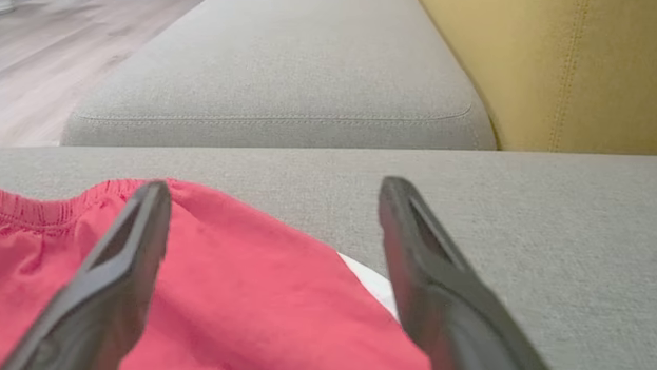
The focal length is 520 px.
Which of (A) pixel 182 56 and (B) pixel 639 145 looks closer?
(B) pixel 639 145

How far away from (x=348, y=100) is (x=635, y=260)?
0.383 m

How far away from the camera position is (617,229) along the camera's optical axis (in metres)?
0.336

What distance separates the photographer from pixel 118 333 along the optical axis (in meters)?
0.077

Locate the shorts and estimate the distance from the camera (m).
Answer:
(267, 344), 0.197 m

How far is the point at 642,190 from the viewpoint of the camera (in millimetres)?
384

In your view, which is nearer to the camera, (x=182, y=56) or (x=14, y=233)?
(x=14, y=233)

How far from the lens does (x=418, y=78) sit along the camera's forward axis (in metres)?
0.686

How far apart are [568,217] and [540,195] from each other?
0.100ft

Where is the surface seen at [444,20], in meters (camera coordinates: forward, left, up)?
(1.037, -0.226, 0.324)

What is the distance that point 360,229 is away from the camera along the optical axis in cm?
32.7

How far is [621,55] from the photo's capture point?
0.513 metres

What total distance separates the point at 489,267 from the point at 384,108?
1.175 ft

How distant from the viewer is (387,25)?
2.993 feet

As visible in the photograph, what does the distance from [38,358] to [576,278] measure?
0.282 m

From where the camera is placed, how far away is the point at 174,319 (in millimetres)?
208

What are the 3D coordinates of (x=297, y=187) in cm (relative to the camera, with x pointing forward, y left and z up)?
(38.0, 2.3, -0.1)
